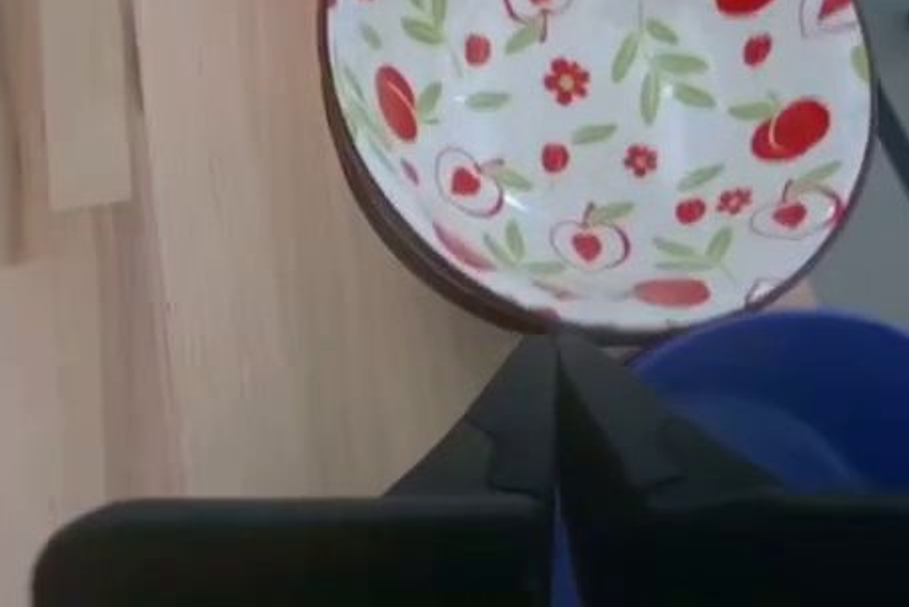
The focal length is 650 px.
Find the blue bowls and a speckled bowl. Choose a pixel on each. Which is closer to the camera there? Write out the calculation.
Blue bowls: pixel (839, 409), depth ≈ 15.5 cm
Speckled bowl: pixel (597, 87), depth ≈ 18.1 cm
Depths: 15.5 < 18.1
Answer: blue bowls
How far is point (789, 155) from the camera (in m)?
0.150
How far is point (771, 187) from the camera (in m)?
0.150
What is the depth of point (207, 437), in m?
0.172
